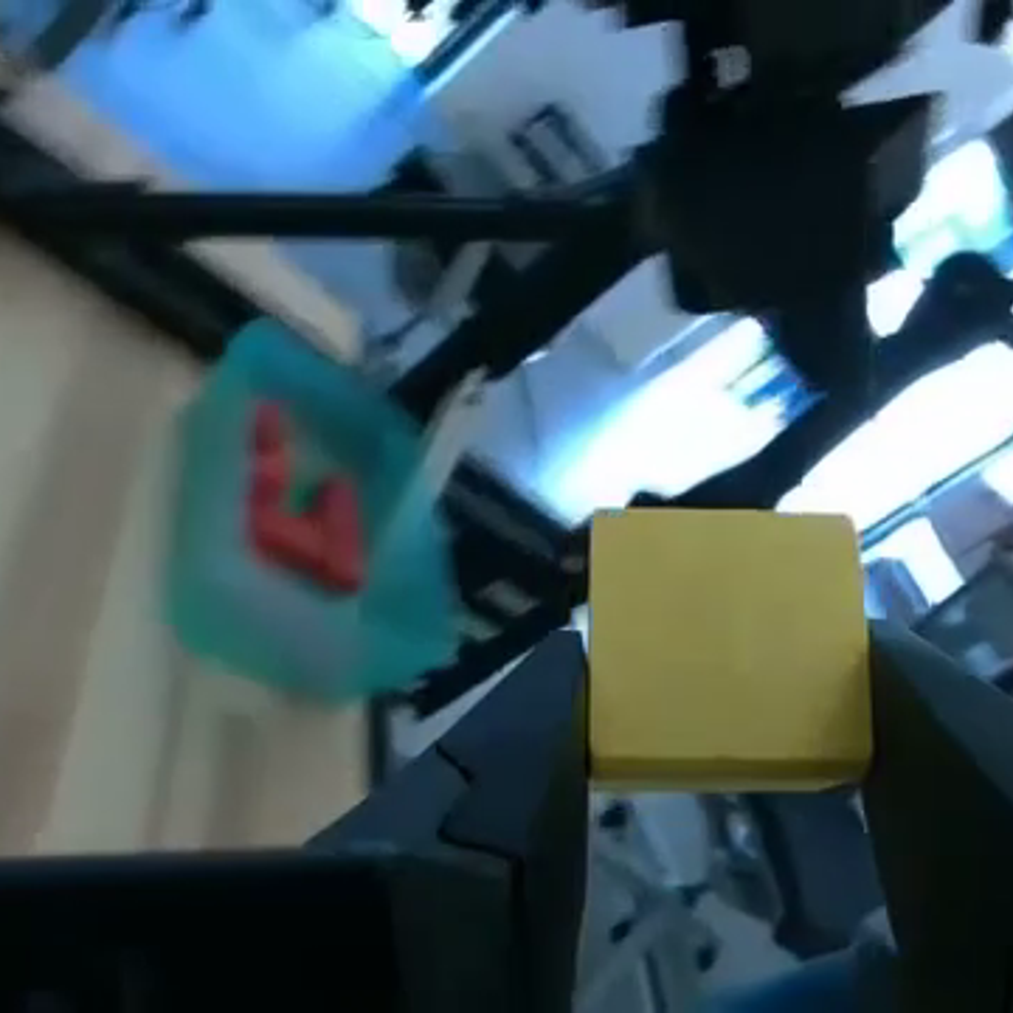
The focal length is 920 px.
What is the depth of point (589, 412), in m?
3.799
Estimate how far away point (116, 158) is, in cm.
59.0
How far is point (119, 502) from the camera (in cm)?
42.3
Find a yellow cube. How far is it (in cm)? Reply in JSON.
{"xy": [733, 693], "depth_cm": 9.9}
